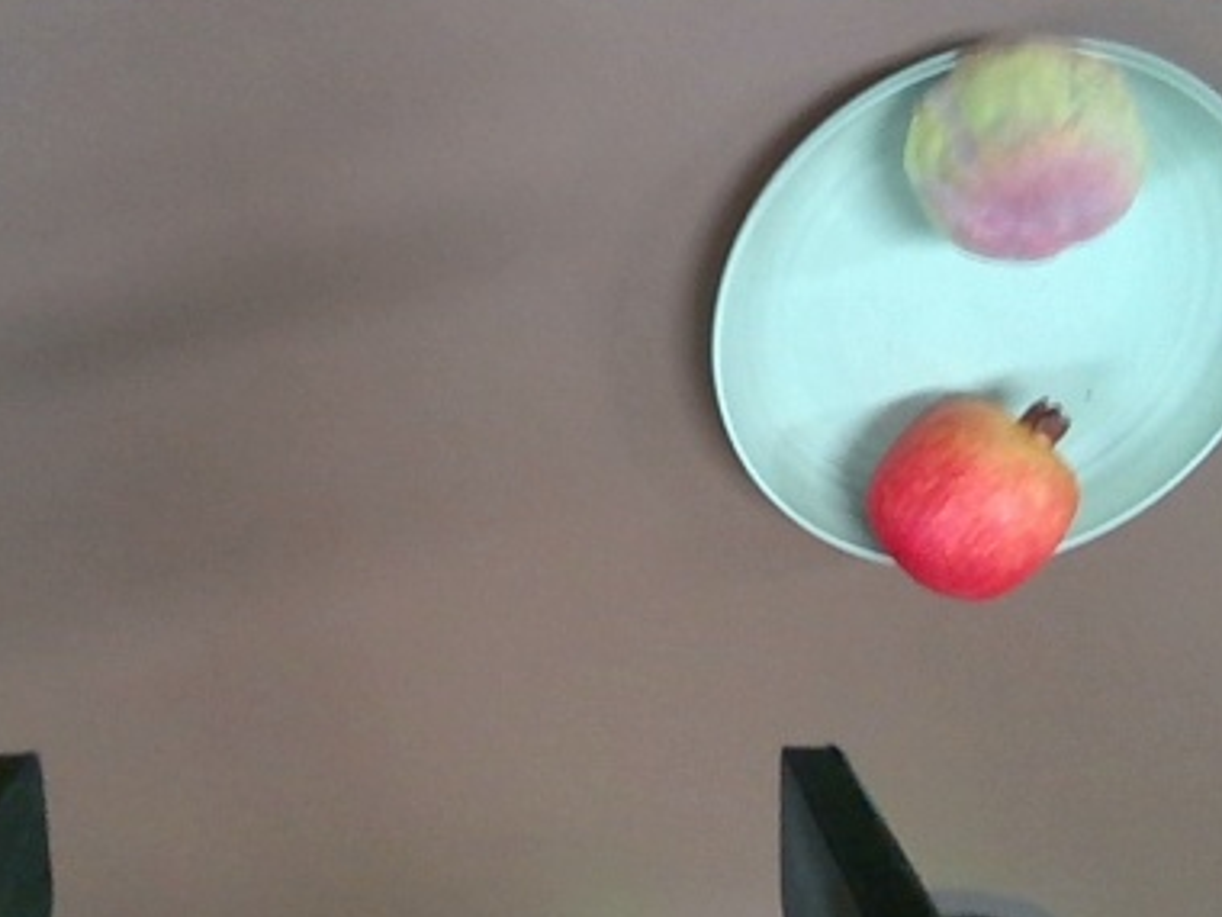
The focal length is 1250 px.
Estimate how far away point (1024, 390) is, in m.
0.514
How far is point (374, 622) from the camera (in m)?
0.561
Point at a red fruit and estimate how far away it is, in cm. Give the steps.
Location: (972, 497)
Edges: (869, 498), (1078, 498)
Size in pixels = 1078 - 869 = 209 px
True size ≈ 7.8 cm
Depth = focal length · true size / size in pixels = 1250 · 7.8 / 209 = 46.7 cm
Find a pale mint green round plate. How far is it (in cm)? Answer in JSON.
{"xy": [857, 313], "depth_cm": 49.9}
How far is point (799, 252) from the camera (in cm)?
48.6
